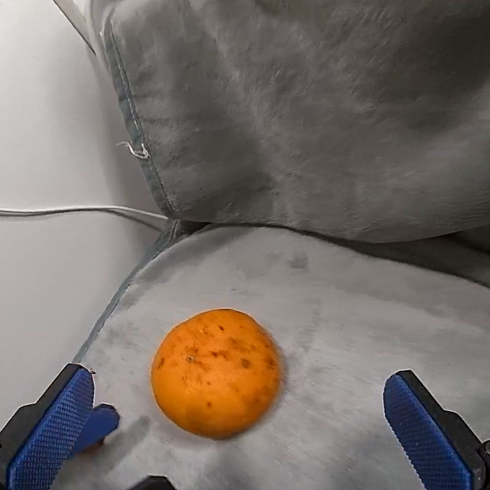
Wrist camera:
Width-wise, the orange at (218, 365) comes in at 7 centimetres.
